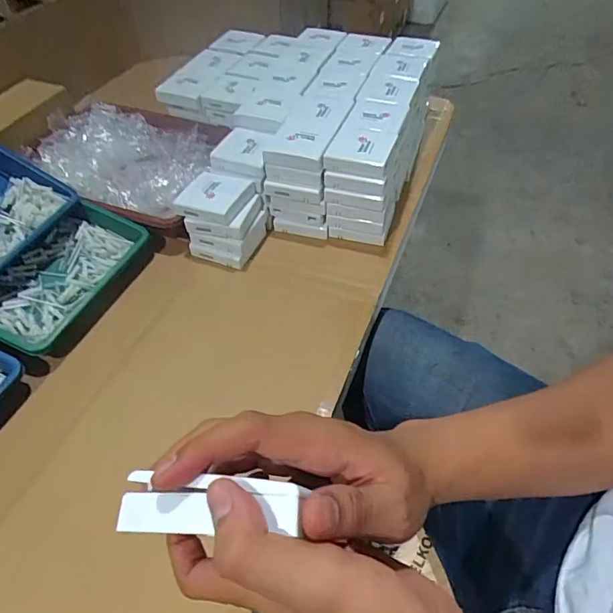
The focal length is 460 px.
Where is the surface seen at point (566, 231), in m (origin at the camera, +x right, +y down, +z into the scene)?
(0.989, -0.286, 1.754)

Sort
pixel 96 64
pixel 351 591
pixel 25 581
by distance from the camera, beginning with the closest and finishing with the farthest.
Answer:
pixel 351 591, pixel 25 581, pixel 96 64

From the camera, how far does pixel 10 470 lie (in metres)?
0.52

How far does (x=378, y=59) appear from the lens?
79.3cm

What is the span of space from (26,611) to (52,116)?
28.35 inches

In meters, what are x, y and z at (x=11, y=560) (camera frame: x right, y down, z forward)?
(-0.319, 0.274, 0.498)

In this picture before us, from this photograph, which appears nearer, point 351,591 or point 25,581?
point 351,591

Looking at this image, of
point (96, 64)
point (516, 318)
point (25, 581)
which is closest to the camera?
point (25, 581)

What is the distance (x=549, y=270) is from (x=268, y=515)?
1764 millimetres

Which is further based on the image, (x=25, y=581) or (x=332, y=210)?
(x=332, y=210)

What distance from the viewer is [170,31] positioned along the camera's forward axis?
1.23 metres

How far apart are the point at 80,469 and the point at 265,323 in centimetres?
28.6

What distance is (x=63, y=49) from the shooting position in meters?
1.20

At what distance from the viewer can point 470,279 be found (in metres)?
1.65

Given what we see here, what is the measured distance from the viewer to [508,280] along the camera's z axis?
1.66 m

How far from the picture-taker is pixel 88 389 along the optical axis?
0.56m

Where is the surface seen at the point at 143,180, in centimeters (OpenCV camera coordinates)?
(-26.4, -20.5, 74.8)

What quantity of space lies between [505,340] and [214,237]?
1.17 m

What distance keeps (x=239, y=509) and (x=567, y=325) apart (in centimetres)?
156.6

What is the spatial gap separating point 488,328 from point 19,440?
137.6 cm

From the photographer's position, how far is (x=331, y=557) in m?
0.18

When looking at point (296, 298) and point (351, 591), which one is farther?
point (296, 298)

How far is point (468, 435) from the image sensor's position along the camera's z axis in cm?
30.2
